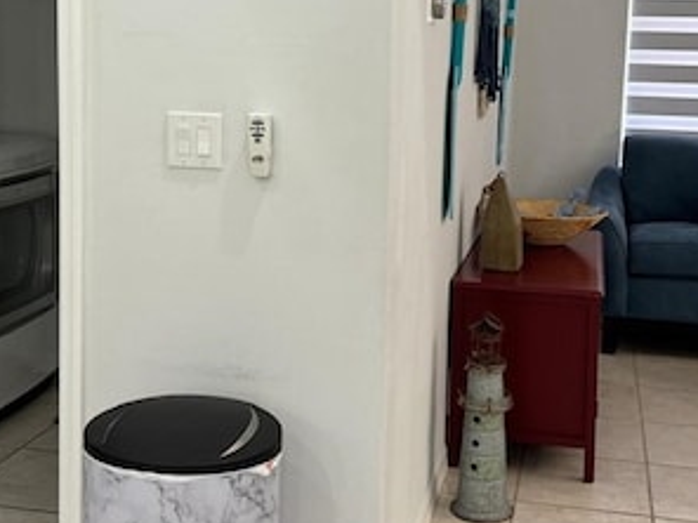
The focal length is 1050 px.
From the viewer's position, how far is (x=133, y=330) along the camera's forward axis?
2.34 m

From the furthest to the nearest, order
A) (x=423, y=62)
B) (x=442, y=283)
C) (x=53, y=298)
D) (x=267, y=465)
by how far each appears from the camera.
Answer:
(x=53, y=298)
(x=442, y=283)
(x=423, y=62)
(x=267, y=465)

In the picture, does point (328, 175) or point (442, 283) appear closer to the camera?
point (328, 175)

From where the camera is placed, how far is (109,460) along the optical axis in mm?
2013

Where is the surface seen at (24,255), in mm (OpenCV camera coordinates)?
(-1137, -27, 3757)

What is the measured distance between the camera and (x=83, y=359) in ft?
7.81

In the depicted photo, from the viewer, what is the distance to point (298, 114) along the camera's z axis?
2156 millimetres

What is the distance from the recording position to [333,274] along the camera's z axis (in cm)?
221

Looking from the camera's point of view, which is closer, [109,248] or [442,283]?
[109,248]

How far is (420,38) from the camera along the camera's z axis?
2413 mm

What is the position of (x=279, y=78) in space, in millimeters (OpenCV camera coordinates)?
(-143, -378, 2147)

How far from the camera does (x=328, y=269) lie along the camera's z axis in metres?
2.21

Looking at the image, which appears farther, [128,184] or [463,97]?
[463,97]

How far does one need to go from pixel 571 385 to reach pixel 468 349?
34cm

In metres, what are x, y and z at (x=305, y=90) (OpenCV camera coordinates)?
(-0.09, -0.35, 2.14)

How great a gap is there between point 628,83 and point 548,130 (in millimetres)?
498

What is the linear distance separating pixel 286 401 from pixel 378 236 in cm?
42

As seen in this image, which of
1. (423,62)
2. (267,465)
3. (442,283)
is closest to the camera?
(267,465)

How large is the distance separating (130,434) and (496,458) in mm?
1350

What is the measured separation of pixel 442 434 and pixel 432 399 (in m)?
0.26

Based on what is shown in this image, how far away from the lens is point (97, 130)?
2.26 meters

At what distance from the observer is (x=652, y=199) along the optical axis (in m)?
5.18

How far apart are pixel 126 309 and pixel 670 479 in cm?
197
